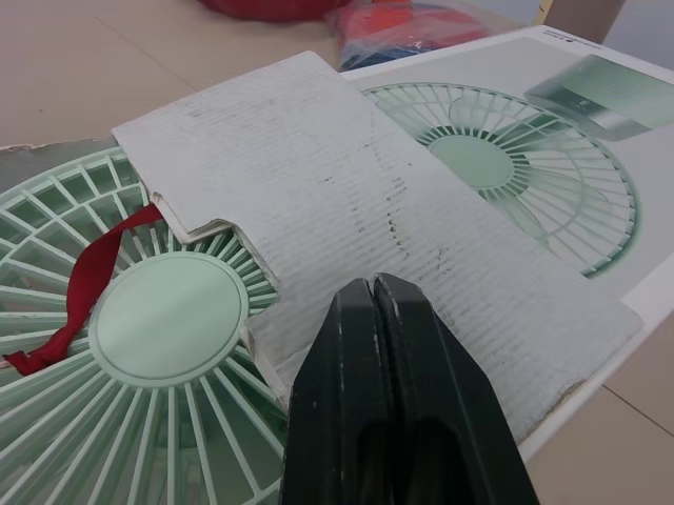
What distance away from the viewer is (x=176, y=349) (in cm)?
9.7

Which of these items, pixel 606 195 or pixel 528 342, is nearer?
pixel 528 342

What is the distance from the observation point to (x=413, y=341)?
68 mm

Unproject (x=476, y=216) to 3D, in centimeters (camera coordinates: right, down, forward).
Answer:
(4.2, -1.1, 12.5)

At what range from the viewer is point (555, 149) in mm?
155

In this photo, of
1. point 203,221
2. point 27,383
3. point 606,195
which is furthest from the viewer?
point 606,195

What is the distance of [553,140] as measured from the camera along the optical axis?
159mm

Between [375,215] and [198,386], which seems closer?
[198,386]

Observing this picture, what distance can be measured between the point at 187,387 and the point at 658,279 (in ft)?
0.424

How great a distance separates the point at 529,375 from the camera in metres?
0.093

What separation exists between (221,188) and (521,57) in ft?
0.566

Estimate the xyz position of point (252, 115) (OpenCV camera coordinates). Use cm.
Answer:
(-3.0, -4.9, 14.6)

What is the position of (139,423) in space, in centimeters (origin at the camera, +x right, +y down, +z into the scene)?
(-4.4, 3.8, 9.2)

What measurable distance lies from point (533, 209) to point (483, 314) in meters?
0.047

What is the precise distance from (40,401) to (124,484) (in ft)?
0.086

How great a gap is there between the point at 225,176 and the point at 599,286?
0.113 m

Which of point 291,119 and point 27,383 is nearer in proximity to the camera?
point 27,383

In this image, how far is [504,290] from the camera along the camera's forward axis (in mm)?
108

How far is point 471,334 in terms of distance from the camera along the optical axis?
0.100 m

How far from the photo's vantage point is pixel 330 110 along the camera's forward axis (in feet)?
0.490

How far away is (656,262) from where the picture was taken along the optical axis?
0.393 ft

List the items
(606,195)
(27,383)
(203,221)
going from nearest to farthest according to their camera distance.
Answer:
(27,383)
(203,221)
(606,195)

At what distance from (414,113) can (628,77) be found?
0.117 metres
